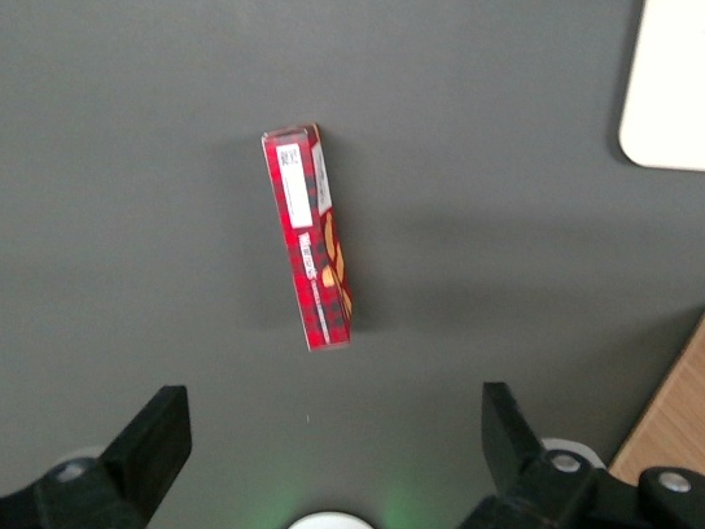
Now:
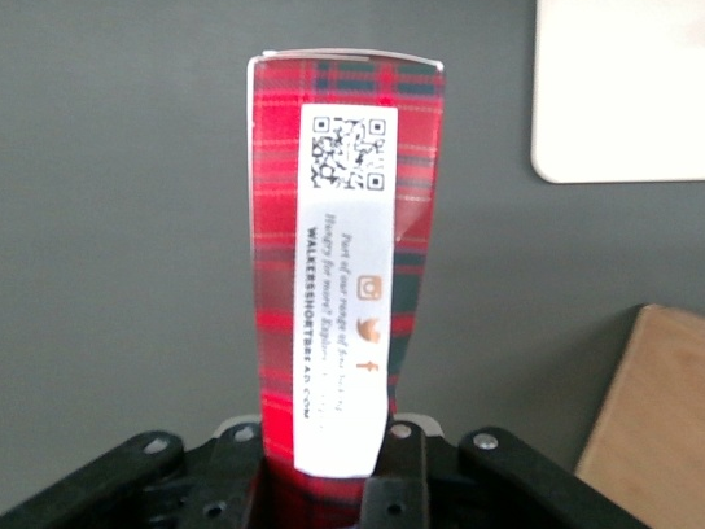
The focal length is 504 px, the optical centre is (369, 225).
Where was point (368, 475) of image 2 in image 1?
moved
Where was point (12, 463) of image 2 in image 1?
[37, 395]
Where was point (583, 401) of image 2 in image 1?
[628, 396]
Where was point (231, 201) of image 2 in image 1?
hidden
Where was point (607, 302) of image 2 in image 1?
[671, 298]
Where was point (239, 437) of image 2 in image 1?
on the gripper
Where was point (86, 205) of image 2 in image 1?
[127, 139]
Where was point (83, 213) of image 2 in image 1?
[124, 147]
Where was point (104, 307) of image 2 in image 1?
[139, 249]
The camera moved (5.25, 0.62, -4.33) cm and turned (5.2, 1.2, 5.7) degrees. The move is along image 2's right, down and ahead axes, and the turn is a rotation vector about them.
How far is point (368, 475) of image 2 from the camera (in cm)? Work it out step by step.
Same point in image 1: it moved, so can't triangulate
Depth by eye ≈ 10.6 cm
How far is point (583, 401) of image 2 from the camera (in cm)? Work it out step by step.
Same point in image 1: (628, 396)
Lens distortion: small
With the camera's turn undone = (628, 396) rotated by (-5.2, -1.2, -5.7) degrees = (641, 419)
Parallax in x = 641 − 583 = 58 px
Pixels from centre = 641 − 369 = 272 px
Depth = (focal length × move right − pixels from centre × move ahead) / parallax = (504 × 5.25 − 272 × (-4.33)) / 58 = (2646 − (-1177.76)) / 58 = 3823.76 / 58 = 65.9 cm
